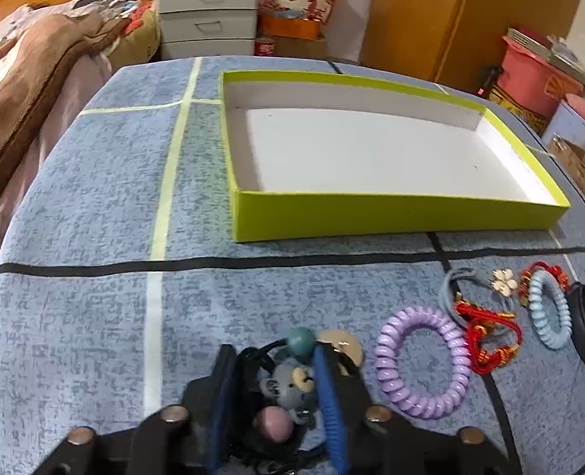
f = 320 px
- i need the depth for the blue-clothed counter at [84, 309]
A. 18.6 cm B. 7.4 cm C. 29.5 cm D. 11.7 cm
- D. 11.7 cm
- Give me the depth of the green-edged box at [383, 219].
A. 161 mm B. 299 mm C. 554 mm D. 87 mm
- A. 161 mm
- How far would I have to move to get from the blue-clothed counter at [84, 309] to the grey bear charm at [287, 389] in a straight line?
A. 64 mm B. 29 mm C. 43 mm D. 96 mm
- D. 96 mm
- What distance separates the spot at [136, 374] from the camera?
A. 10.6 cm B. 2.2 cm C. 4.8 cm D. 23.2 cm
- A. 10.6 cm
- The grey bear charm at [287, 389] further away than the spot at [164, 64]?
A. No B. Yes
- A. No
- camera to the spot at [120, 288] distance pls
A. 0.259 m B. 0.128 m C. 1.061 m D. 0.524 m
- B. 0.128 m
